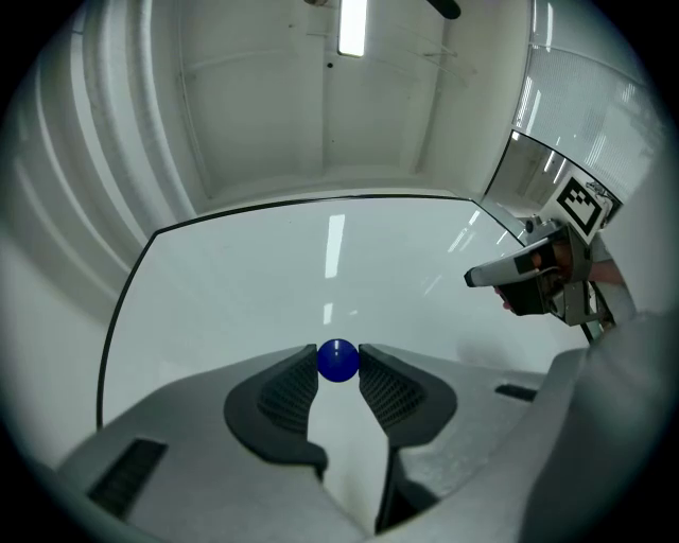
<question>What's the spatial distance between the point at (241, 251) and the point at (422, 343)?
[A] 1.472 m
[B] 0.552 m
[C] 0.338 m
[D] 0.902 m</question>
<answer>C</answer>
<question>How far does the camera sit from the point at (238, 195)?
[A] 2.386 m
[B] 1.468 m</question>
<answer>B</answer>
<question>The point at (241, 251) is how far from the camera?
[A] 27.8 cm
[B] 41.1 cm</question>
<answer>A</answer>
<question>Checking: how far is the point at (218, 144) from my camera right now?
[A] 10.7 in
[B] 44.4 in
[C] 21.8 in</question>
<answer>B</answer>
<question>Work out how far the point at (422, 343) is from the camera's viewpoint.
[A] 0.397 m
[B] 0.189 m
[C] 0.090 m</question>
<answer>B</answer>
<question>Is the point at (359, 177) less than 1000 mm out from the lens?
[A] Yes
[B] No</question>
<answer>B</answer>
